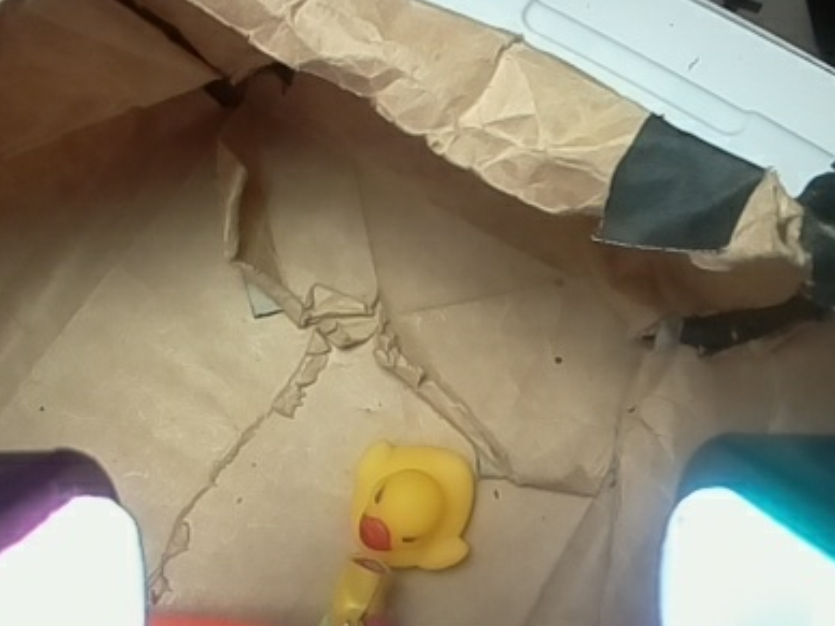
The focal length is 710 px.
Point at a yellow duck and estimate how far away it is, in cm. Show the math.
Location: (412, 498)
Edges: (405, 566), (419, 448)
Span in the image = sqrt((419 - 405)^2 + (566 - 448)^2) = 119 px
Physical span ≈ 2.9 cm
Distance = focal length * physical span / span in the image = 710 * 2.9 / 119 = 17.3 cm
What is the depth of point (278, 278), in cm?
21.5
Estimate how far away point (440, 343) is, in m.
0.211
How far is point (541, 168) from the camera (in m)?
0.123
